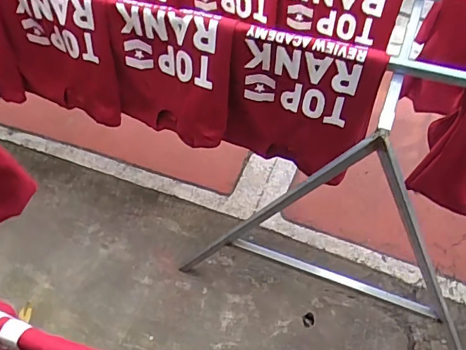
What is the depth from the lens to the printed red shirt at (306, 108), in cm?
94.4
